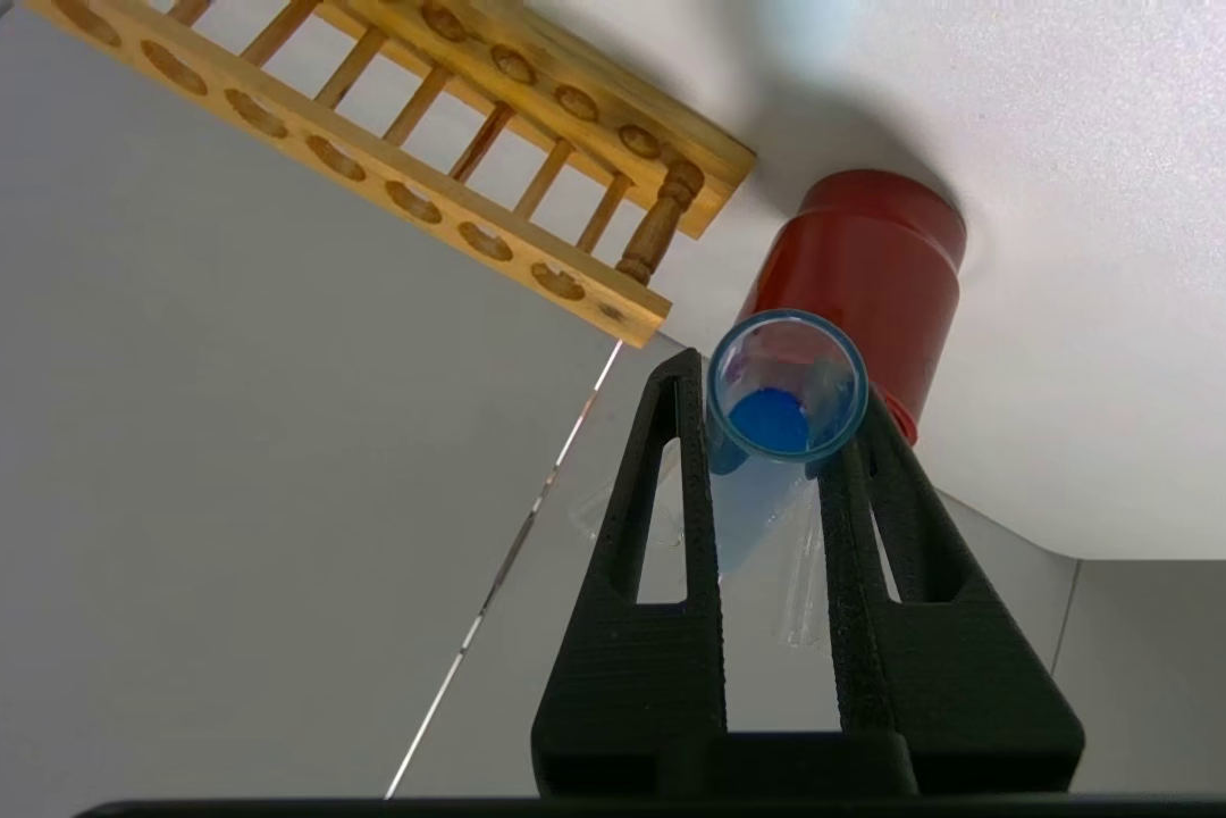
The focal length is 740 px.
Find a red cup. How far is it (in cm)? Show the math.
Position in the image: (864, 259)
Opposite edges: (788, 221), (946, 334)
Size in pixels = sqrt((946 - 788)**2 + (334 - 221)**2) = 194 px
True size ~ 7.3 cm
Distance = focal length * true size / size in pixels = 740 * 7.3 / 194 = 27.8 cm
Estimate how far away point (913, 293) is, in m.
0.26
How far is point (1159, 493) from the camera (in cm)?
41.8
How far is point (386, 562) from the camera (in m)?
0.42
